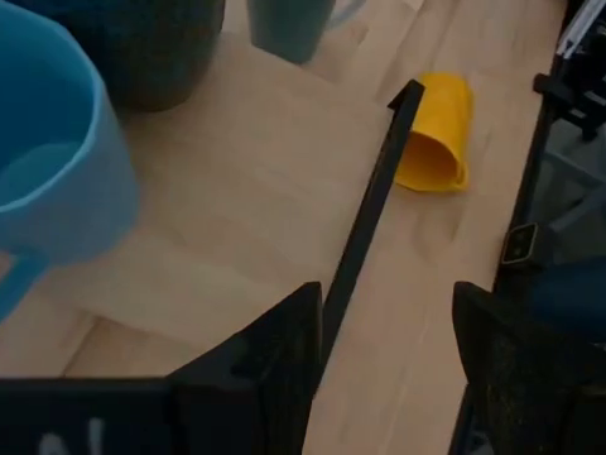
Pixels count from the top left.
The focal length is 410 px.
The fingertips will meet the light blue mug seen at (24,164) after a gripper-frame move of 7.0 inches to the left, 0.7 inches up and 4.2 inches forward.
